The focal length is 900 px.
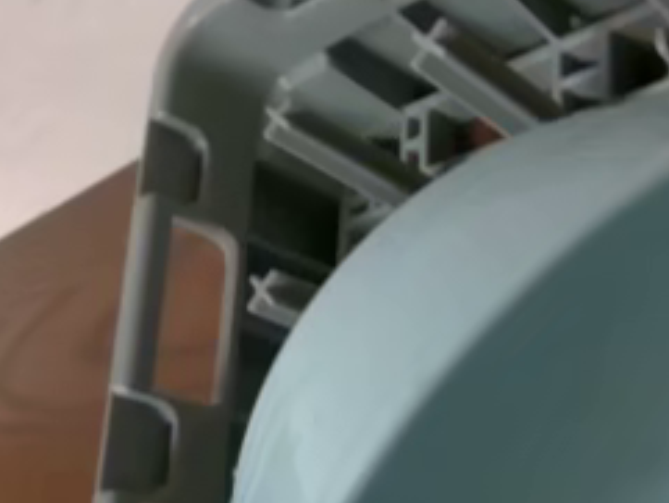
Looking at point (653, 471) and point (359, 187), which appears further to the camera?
point (359, 187)

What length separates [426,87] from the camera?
1.080ft

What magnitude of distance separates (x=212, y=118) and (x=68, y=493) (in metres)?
0.235

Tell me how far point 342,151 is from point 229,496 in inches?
5.03

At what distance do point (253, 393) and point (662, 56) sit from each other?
0.516 ft

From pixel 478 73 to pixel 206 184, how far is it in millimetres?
94

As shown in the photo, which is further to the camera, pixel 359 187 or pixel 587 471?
pixel 359 187

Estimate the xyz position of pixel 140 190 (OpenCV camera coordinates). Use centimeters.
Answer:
(-6.4, -2.0, 29.2)

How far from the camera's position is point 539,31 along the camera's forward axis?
11.63 inches

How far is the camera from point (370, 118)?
0.335 meters

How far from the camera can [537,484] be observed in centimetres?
13.8

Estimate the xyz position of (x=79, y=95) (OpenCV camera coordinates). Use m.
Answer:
(-0.127, -0.077, 0.443)

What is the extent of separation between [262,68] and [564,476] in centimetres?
21.3

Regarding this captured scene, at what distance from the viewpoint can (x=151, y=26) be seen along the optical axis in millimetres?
393

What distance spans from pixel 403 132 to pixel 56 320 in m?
0.269

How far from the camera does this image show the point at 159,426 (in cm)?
26.9

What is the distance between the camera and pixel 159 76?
30.5cm

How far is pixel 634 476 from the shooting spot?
143 millimetres

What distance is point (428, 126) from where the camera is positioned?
1.051 ft

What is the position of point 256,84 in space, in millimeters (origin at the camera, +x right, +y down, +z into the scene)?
(-28, -58, 323)
